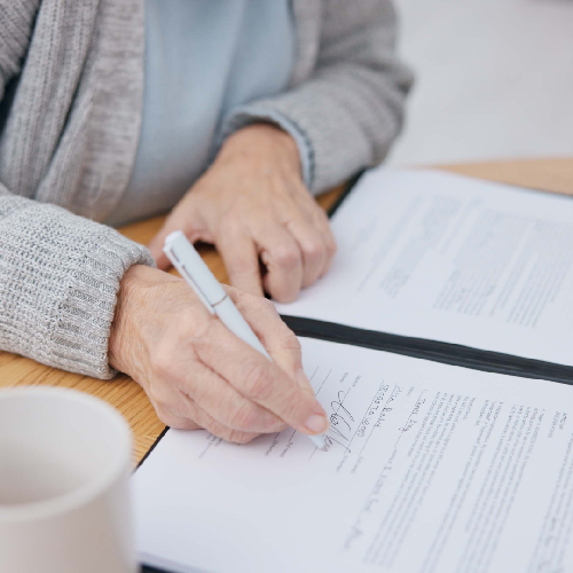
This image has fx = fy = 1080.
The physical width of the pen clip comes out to 3 mm.
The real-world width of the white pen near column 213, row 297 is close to 11 mm.
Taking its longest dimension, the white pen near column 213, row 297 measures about 133 mm.
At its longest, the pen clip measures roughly 40 mm.
